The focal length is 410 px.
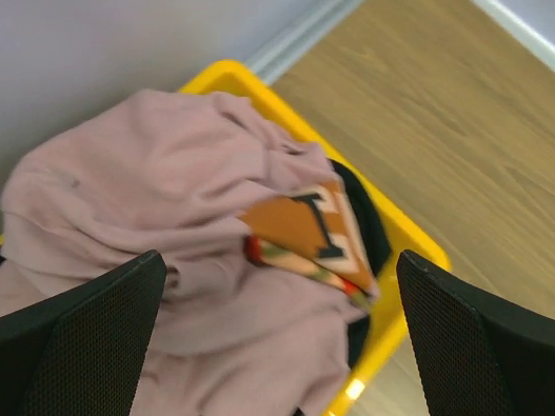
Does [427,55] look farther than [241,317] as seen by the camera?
Yes

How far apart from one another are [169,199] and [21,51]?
0.110m

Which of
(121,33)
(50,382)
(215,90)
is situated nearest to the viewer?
(50,382)

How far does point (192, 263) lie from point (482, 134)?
0.357 m

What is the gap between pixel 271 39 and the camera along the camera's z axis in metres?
0.433

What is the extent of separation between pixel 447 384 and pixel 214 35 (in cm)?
33.7

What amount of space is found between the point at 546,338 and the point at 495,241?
0.359 meters

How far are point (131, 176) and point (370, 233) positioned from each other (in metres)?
0.160

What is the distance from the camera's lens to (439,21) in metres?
0.450

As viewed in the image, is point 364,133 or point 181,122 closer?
point 181,122

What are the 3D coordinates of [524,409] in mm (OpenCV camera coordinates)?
(41, 33, 66)

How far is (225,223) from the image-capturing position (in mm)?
194

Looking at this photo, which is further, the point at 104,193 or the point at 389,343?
the point at 389,343

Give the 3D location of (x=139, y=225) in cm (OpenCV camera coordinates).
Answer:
(-7.1, 0.9, 21.4)

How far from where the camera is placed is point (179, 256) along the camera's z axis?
0.191 metres

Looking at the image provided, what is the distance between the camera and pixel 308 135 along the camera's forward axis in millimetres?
319

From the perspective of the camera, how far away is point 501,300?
3.78 inches

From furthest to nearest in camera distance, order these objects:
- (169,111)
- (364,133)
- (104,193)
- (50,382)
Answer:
(364,133)
(169,111)
(104,193)
(50,382)

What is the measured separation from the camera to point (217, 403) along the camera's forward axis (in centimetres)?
20.5

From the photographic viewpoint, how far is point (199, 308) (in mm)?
195

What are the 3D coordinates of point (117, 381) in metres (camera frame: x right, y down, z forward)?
(-0.044, 0.047, 0.114)

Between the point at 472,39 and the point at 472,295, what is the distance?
0.444 meters

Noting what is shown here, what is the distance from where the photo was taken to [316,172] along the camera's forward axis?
0.895 ft
